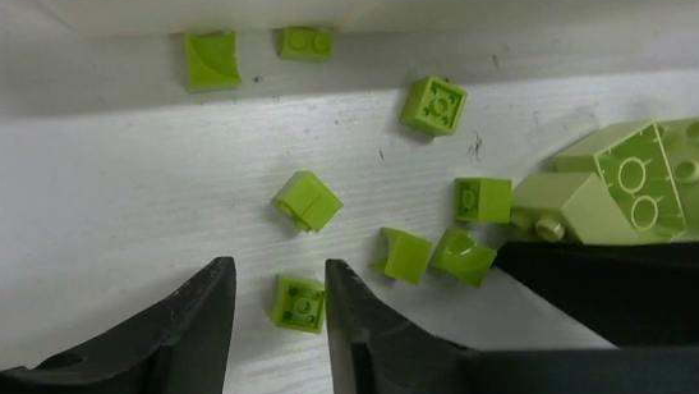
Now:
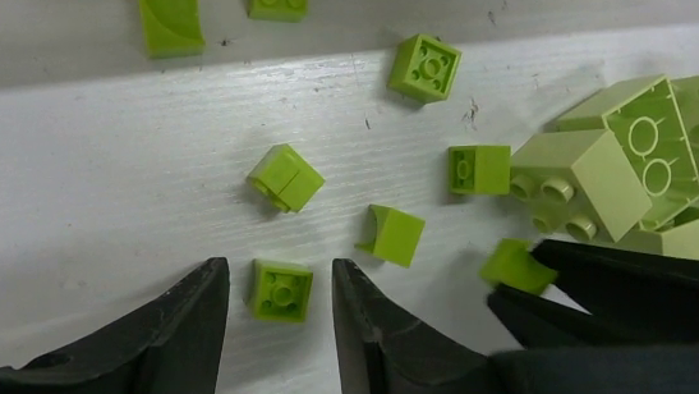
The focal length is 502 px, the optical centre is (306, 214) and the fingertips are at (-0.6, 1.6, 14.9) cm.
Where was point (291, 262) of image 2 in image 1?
[310, 277]
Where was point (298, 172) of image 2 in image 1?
[319, 195]
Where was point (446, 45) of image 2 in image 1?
[454, 86]
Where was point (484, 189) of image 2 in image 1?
[487, 218]
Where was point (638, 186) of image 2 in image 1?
[624, 223]
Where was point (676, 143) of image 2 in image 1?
[662, 183]
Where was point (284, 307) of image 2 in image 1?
[303, 318]
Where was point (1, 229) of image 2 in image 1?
[55, 239]
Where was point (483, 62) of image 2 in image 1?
[487, 100]
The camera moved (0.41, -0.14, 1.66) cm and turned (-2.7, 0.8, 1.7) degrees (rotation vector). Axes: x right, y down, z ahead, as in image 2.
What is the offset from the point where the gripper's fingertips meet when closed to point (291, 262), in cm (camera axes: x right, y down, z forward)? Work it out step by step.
Same point in image 1: (310, 277)
Lens distortion: small
With the camera's turn undone = (310, 277) rotated by (2.7, -0.8, -1.7) degrees = (304, 253)
Parallax in x = 304 - 291 = 13 px
Pixels from centre = 304 - 306 = -2 px
Depth = (focal length · move right - pixels from centre · move ahead) / parallax = (502 · 0.41 - (-2) · 1.66) / 13 = (205.82 - (-3.32)) / 13 = 209.14 / 13 = 16.1 cm
Right of the camera = (x - centre x) · depth / focal length = (291 - 306) · 16.1 / 502 = -0.5 cm
Down from the camera = (y - centre y) · depth / focal length = (262 - 214) · 16.1 / 502 = 1.5 cm
Offset = (right, down, depth) - fingertips = (-0.5, 1.5, 16.1) - (-0.6, 1.6, 14.9) = (0.1, -0.1, 1.2) cm
Is that point where the fingertips would close? maybe
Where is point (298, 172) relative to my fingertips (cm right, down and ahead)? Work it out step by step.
Same point in image 1: (319, 195)
Lens distortion: small
With the camera's turn undone = (319, 195) rotated by (2.7, -0.8, -1.7) degrees = (311, 171)
Parallax in x = 311 - 298 = 13 px
Pixels from centre = 311 - 306 = 5 px
Depth = (focal length · move right - pixels from centre · move ahead) / parallax = (502 · 0.41 - 5 · 1.66) / 13 = (205.82 - 8.3) / 13 = 197.52 / 13 = 15.2 cm
Right of the camera = (x - centre x) · depth / focal length = (298 - 306) · 15.2 / 502 = -0.2 cm
Down from the camera = (y - centre y) · depth / focal length = (172 - 214) · 15.2 / 502 = -1.3 cm
Offset = (right, down, depth) - fingertips = (-0.2, -1.3, 15.2) - (-0.6, 1.6, 14.9) = (0.4, -2.9, 0.3) cm
Is that point where the fingertips would close? no
